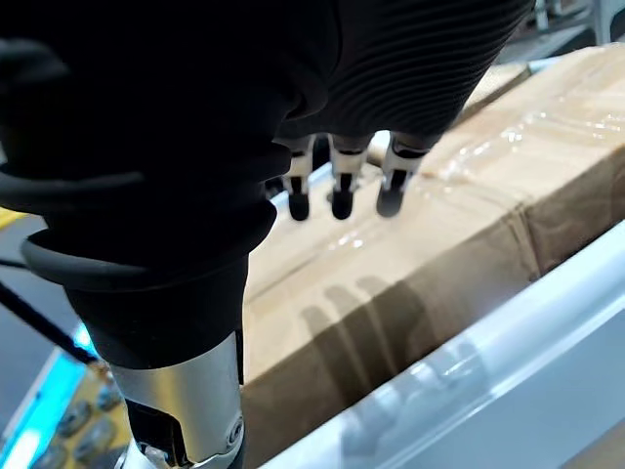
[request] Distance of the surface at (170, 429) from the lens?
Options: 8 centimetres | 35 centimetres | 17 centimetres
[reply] 8 centimetres
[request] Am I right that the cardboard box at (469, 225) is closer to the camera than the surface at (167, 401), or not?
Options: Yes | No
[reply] No
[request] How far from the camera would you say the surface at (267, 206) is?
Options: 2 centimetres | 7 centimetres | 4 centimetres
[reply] 7 centimetres
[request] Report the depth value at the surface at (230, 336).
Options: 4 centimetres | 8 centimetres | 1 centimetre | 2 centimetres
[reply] 8 centimetres
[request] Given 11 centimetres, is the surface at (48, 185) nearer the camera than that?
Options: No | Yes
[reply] Yes
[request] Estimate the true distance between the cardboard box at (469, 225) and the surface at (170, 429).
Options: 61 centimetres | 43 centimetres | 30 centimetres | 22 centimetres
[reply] 22 centimetres
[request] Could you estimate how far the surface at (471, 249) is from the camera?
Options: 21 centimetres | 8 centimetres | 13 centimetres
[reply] 21 centimetres
